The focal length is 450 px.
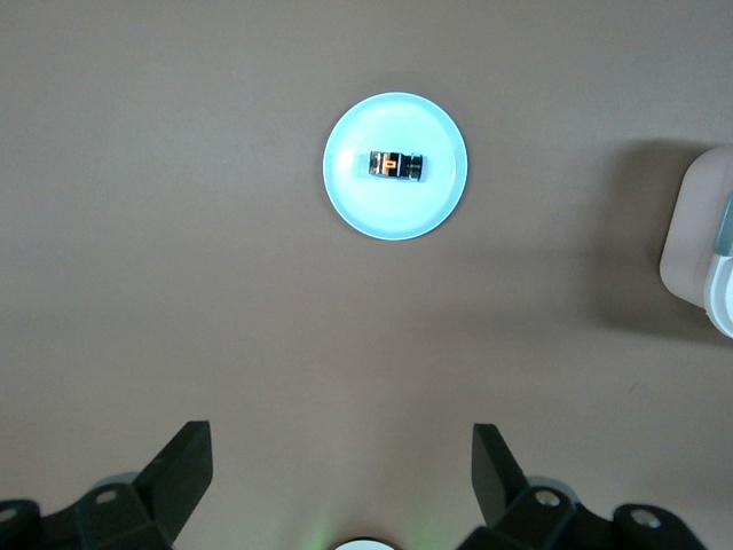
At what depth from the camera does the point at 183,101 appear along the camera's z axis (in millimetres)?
586

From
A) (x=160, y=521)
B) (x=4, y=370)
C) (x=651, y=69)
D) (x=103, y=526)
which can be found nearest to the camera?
(x=103, y=526)

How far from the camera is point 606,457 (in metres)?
0.654

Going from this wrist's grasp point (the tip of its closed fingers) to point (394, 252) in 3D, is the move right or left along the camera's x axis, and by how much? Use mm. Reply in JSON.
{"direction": "right", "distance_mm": 44}

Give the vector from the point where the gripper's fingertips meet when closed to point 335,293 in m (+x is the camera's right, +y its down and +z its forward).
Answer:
(-0.039, -0.043, 0.462)

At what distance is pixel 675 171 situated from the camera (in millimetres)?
572

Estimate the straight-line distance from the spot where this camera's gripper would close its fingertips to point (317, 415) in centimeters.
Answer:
52.2

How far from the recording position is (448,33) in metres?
0.554

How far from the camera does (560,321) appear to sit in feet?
2.027

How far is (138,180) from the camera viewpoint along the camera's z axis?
0.609 m

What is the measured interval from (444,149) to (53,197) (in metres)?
0.547

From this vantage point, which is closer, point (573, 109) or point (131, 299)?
point (573, 109)

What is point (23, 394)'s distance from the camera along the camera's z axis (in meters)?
0.680

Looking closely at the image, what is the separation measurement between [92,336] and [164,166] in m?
0.278

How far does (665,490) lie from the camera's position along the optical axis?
2.165 feet

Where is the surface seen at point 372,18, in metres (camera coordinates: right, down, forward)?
(0.003, -0.329, 0.556)

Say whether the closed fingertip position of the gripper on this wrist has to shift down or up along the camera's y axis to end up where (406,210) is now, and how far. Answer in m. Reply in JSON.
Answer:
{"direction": "up", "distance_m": 0.155}

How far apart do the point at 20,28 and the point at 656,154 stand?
0.845 m

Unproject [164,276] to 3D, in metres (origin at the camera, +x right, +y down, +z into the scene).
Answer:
(-0.295, -0.005, 0.633)

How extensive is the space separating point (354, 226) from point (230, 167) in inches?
7.34

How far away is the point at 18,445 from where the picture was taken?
2.287 feet

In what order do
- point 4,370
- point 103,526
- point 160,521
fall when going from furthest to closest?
point 4,370
point 160,521
point 103,526

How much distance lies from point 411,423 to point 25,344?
0.593 meters

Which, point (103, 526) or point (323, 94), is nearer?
point (103, 526)

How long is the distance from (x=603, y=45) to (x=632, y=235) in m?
0.245

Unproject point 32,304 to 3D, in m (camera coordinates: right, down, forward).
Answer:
(-0.500, 0.036, 0.651)

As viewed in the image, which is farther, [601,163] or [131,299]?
[131,299]
